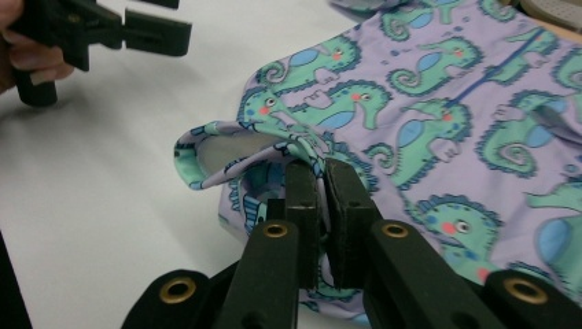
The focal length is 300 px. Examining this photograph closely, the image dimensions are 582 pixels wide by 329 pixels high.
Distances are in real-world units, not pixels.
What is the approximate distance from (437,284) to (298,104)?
218mm

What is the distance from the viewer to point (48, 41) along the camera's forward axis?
0.204 metres

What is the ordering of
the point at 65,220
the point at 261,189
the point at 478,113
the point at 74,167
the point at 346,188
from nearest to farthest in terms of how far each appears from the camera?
the point at 346,188 → the point at 261,189 → the point at 65,220 → the point at 74,167 → the point at 478,113

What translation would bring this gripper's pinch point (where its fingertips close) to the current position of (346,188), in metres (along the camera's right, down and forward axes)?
(0.008, 0.001, -0.025)

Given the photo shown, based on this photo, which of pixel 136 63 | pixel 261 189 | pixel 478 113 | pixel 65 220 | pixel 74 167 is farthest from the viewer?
pixel 136 63

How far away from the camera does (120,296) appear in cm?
16.2

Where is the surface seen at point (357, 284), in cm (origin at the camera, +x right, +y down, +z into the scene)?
(1.8, 3.2, 7.9)

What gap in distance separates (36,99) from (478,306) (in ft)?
1.016

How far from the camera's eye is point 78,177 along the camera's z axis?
21.0cm

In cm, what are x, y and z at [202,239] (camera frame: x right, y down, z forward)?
(-5.4, 4.6, 18.1)

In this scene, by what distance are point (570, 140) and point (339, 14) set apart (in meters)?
0.263

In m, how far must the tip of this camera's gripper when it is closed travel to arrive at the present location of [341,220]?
0.036

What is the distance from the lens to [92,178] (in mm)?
209

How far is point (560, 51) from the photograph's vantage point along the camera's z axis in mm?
294

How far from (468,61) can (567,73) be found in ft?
0.283

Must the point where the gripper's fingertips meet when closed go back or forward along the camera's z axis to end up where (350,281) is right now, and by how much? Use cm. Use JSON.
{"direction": "back", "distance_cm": 3.4}

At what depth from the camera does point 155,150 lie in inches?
8.87

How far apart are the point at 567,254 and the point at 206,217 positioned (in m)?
0.216

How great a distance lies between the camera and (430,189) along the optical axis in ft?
0.669

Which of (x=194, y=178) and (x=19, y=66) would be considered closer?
(x=194, y=178)

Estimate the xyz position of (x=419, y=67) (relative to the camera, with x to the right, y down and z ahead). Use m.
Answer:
(0.126, -0.095, 0.291)

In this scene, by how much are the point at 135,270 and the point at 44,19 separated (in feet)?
0.566

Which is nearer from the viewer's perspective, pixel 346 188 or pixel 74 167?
pixel 346 188

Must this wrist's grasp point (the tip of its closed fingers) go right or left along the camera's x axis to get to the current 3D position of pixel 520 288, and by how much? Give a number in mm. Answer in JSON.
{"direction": "right", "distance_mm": 34}

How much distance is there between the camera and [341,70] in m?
0.287

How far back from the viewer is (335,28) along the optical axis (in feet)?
1.118
